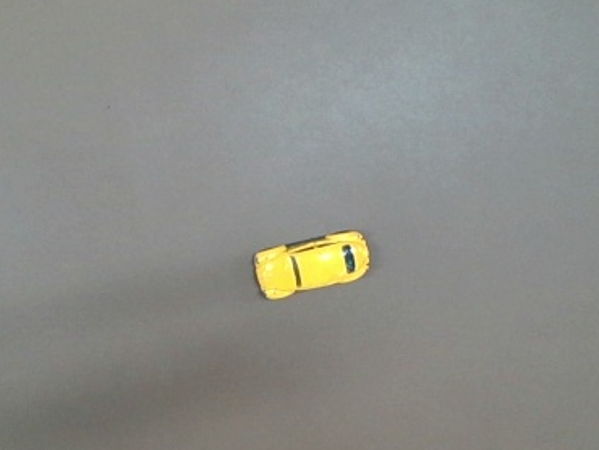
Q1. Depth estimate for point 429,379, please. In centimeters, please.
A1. 61.4 centimeters

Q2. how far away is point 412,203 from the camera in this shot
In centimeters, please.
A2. 60.1 centimeters

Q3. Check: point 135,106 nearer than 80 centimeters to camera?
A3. Yes

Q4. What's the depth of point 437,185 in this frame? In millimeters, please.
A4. 600 millimeters

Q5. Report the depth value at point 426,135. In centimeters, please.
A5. 59.6 centimeters

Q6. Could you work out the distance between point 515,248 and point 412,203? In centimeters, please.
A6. 10.8 centimeters

